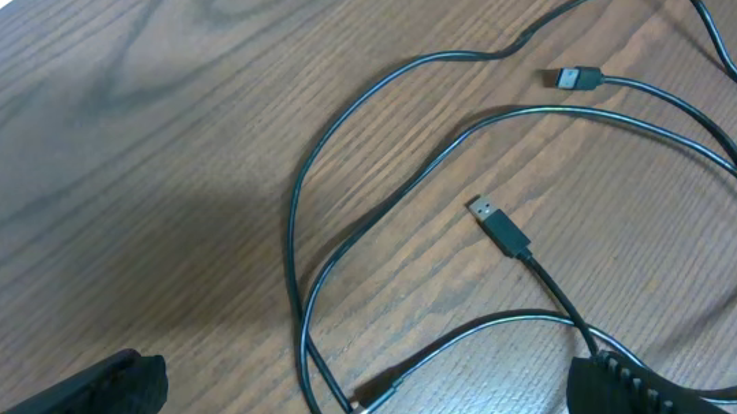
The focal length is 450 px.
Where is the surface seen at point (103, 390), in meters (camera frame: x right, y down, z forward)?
(-0.046, 0.031, 0.075)

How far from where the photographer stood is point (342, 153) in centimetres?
27.5

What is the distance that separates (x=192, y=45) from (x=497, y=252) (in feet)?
0.773

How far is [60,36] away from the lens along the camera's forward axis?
0.960 ft

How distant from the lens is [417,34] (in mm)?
305

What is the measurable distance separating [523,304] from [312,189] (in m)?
0.139

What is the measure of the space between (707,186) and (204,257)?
31.3 centimetres

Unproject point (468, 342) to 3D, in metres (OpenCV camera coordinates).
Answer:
(0.055, 0.075, 0.244)

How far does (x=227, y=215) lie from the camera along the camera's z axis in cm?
26.0

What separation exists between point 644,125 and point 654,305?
0.380 feet

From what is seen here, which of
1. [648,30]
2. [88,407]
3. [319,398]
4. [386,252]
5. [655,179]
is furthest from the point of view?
[648,30]

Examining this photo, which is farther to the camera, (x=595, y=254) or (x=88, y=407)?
(x=595, y=254)

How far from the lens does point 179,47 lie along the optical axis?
0.964ft

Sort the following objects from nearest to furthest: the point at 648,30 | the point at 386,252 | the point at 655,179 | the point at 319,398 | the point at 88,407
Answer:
the point at 88,407 → the point at 319,398 → the point at 386,252 → the point at 655,179 → the point at 648,30

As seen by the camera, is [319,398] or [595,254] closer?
[319,398]

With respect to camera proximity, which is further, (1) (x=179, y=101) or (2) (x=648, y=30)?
(2) (x=648, y=30)

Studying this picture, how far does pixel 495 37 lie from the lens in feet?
1.007

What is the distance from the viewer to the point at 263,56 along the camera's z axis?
29.4 cm

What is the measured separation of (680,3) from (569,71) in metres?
0.120

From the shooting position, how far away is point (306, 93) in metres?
0.287

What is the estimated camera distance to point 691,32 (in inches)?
12.43

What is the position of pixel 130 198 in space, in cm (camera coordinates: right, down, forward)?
(-14.0, -0.5, 26.1)

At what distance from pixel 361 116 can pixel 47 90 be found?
199 millimetres
